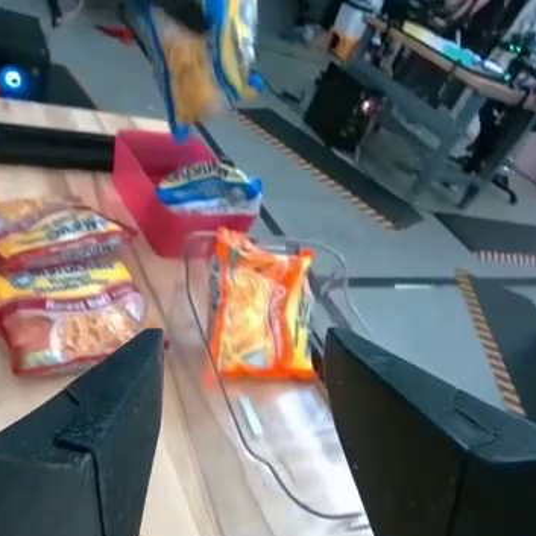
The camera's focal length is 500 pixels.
how much to move the arm left or right and up or down so it lines up with the crinkly blue-and-yellow packet at (207, 75) Left 0.5 in, then up 2.5 in.
Still short of the crinkly blue-and-yellow packet at (207, 75) after the jaws advance 9 in straight ahead? True or false? True.
